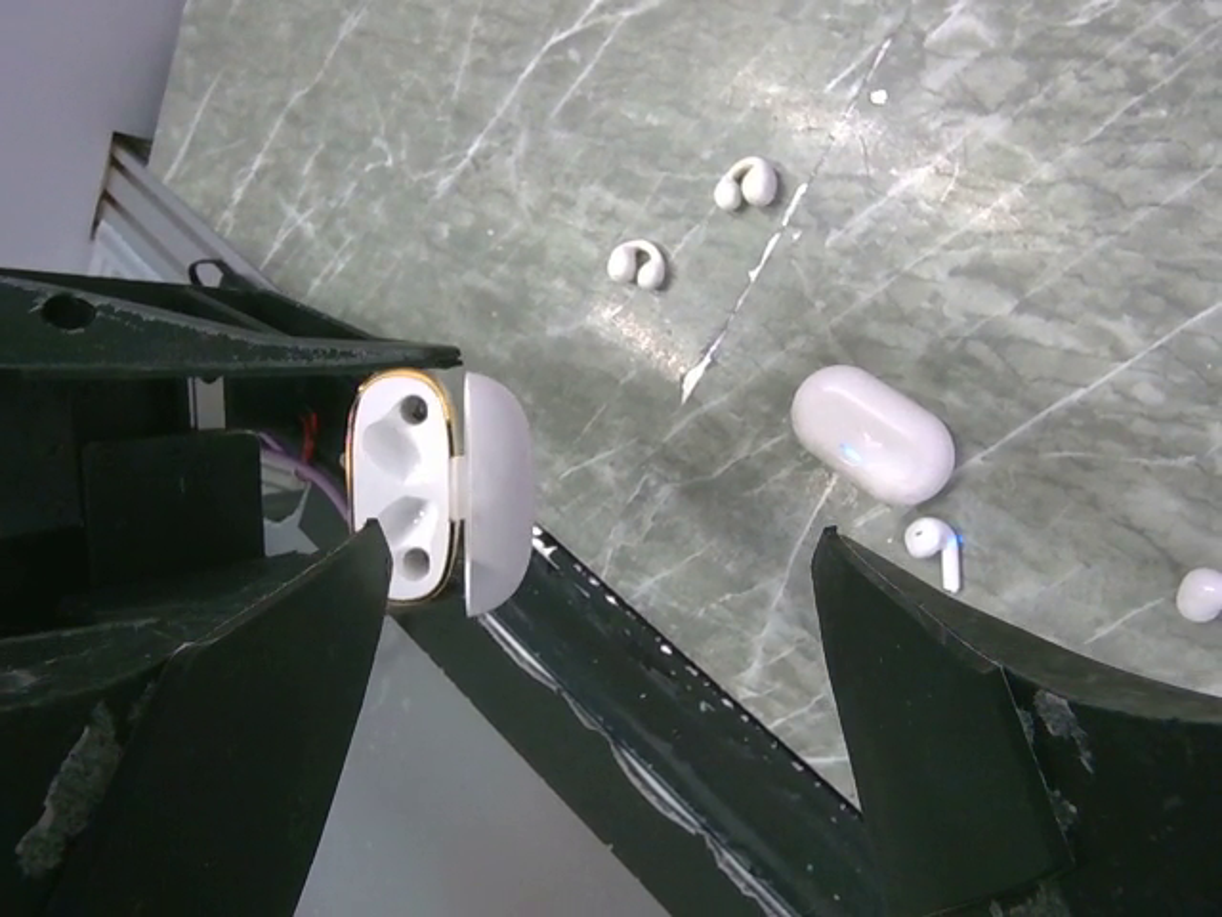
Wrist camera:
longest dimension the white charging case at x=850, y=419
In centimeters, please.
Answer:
6.6 centimeters
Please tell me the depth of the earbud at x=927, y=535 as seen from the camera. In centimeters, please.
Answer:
29.2 centimeters
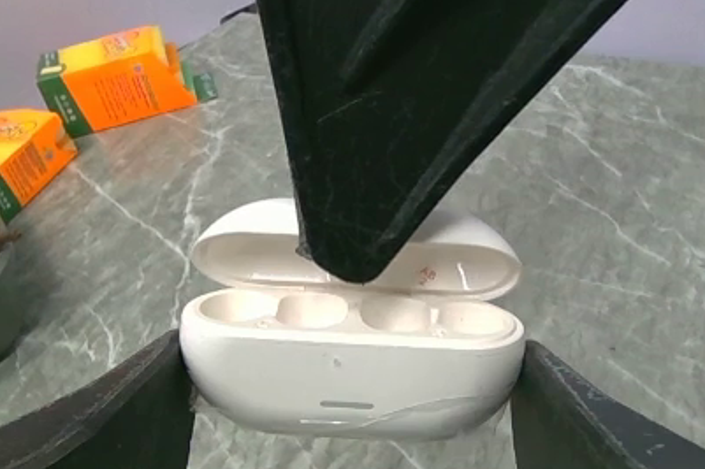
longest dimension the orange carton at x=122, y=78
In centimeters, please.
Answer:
13.4 centimeters
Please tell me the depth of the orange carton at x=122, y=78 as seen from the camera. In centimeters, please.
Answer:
68.0 centimeters
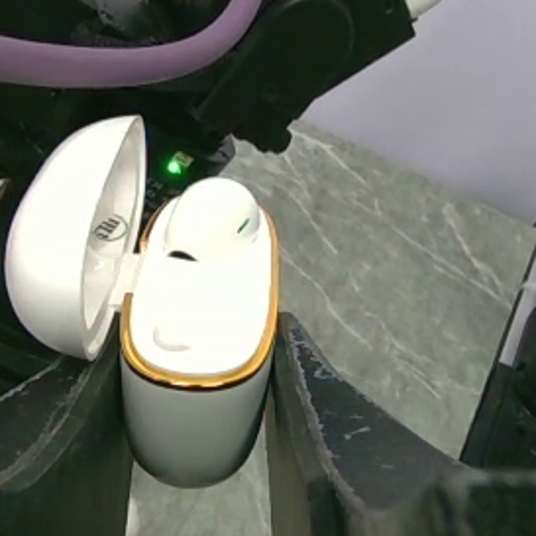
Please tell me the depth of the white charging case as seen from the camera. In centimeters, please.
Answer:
11.2 centimeters
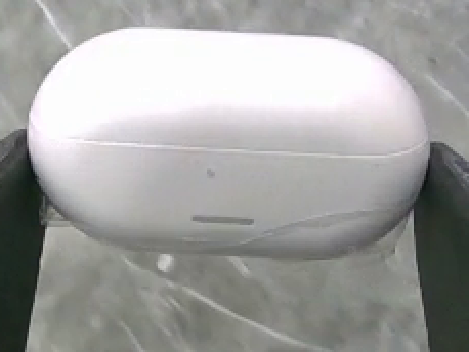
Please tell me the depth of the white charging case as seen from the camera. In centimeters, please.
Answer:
12.4 centimeters
